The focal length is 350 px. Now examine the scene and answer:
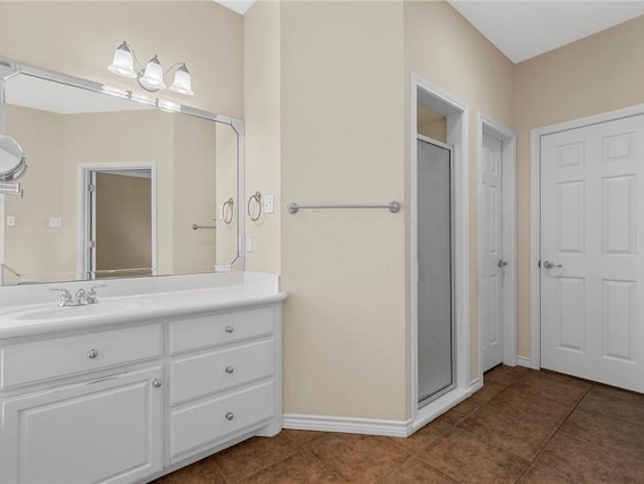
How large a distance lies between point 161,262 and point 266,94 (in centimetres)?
124

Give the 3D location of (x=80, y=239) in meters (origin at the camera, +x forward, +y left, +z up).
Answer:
(1.88, 1.29, 0.01)

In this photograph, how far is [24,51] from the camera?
1.72 metres

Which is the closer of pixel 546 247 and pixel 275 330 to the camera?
pixel 275 330

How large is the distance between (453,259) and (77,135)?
2.47m

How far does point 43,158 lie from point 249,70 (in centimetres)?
135

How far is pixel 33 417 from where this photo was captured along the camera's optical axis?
1.31m

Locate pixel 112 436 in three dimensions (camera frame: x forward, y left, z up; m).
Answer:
(1.47, 0.87, -0.81)

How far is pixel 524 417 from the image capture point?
226 cm

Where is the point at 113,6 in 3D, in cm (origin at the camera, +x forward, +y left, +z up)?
(198, 117, 132)

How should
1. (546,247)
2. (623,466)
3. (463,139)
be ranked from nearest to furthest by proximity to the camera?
(623,466) < (463,139) < (546,247)

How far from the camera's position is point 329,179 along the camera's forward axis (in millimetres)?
2094

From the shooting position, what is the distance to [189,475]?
169cm

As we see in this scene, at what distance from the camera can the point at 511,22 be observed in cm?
267

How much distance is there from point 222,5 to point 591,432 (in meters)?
3.55

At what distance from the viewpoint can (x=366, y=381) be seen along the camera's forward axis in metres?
2.07

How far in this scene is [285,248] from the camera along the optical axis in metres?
2.12

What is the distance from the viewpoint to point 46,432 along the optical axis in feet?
4.37

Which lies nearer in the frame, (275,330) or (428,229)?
(275,330)

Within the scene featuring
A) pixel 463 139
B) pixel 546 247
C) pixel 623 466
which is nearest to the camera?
pixel 623 466

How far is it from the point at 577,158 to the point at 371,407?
256cm

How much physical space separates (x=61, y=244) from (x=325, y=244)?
1.40 metres

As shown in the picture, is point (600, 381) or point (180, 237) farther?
point (600, 381)
